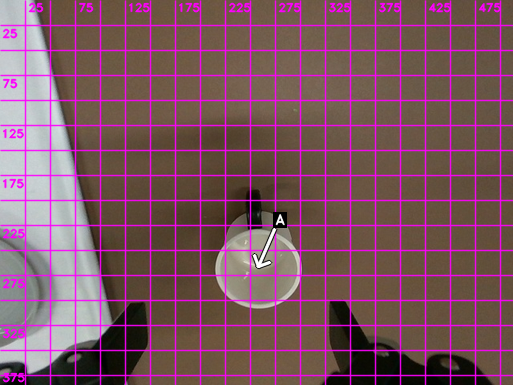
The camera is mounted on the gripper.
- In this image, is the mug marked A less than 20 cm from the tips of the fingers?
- Nope
